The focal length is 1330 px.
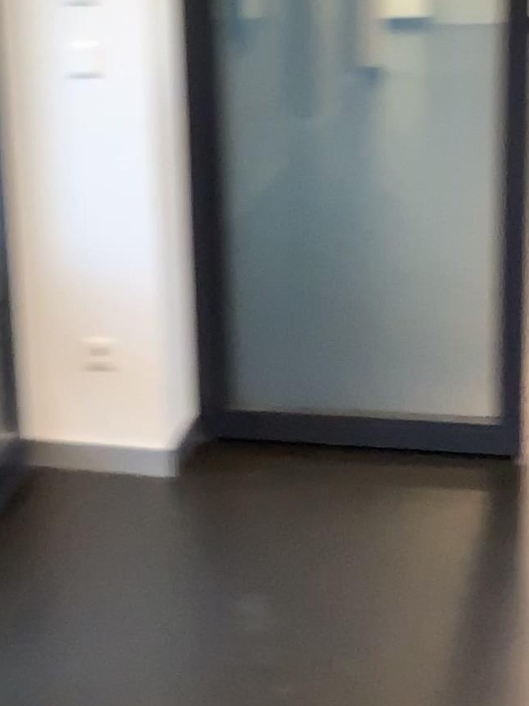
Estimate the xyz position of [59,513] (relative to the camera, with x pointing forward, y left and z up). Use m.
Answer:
(3.51, 0.53, -0.41)

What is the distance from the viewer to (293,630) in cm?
294

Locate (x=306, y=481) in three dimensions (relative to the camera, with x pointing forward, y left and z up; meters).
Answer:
(3.66, -0.11, -0.34)

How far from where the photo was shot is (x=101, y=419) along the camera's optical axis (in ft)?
12.3

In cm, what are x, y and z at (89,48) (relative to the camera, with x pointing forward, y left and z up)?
(342, 46, 79)

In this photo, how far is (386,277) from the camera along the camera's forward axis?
3750mm

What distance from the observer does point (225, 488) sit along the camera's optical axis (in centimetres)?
364

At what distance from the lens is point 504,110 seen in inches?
135

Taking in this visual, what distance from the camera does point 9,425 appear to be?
3765 millimetres

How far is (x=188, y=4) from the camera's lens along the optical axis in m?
3.49

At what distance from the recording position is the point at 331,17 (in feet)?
11.5

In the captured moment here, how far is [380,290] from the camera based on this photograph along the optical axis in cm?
377
